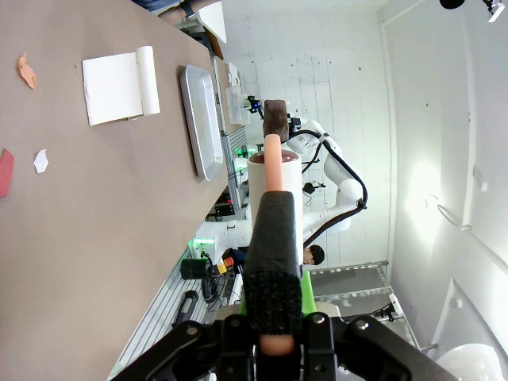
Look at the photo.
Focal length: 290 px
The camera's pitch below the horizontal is 7°.
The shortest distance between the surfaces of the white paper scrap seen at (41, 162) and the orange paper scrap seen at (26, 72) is 7.6 cm.
